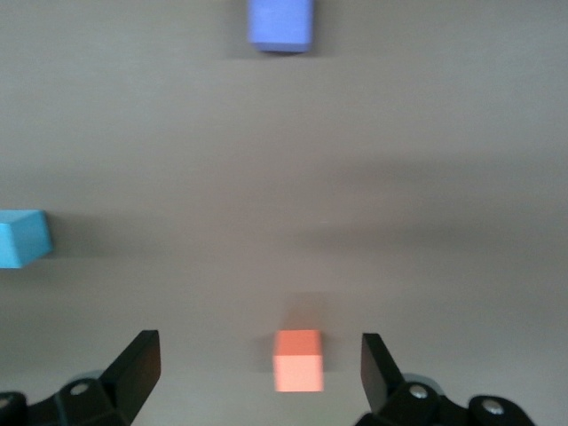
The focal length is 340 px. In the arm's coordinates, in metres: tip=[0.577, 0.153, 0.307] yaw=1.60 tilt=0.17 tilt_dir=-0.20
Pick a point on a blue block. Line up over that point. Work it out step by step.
Blue block: pixel (24, 232)
Spot straight below the gripper: (284, 194)
Gap right in the picture ≈ -0.339 m
Gap up in the picture ≈ -0.040 m
Picture right, in the arm's axes = (cos(yaw), sin(yaw)) = (cos(1.60), sin(1.60)) = (-0.029, 1.000)
Picture up, in the arm's axes = (-sin(yaw), cos(yaw)) = (-1.000, -0.029)
Move = gap right × picture right + gap up × picture up = -0.339 × (-0.029, 1.000) + (-0.040) × (-1.000, -0.029) = (0.050, -0.338) m
New position = tip + move = (0.577, 0.153) + (0.050, -0.338) = (0.627, -0.185) m
Distance to move = √(0.050² + (-0.338)²) = 0.342 m
Lined up before the move (within 0.02 m)? 0.342 ≥ 0.02, so no
